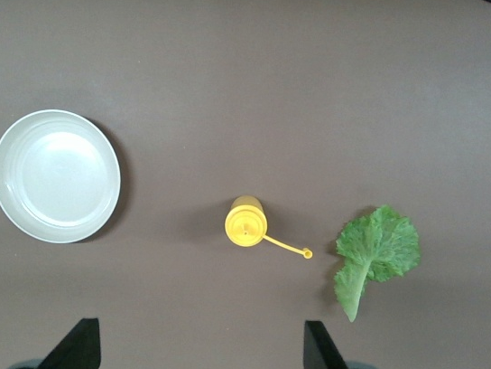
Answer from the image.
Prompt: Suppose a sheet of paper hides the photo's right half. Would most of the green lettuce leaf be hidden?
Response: Yes

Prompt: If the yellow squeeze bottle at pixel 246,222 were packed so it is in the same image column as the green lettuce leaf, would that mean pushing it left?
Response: No

